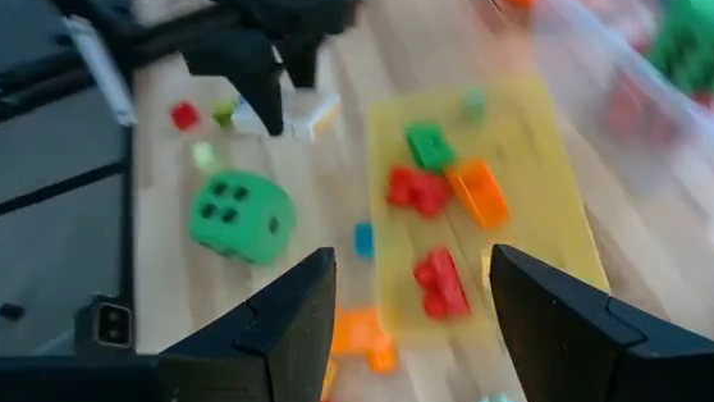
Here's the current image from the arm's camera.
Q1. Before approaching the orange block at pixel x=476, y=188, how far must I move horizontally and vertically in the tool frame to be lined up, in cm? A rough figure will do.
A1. Right by 9 centimetres and down by 8 centimetres

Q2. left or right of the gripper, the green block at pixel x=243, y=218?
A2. Left

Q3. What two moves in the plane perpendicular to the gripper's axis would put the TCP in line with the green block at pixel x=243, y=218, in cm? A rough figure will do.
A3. Left by 14 centimetres and down by 10 centimetres

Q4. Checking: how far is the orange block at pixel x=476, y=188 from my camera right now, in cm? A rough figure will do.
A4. Approximately 42 centimetres

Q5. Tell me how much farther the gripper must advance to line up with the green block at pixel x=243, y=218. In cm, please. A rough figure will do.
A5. Approximately 27 centimetres

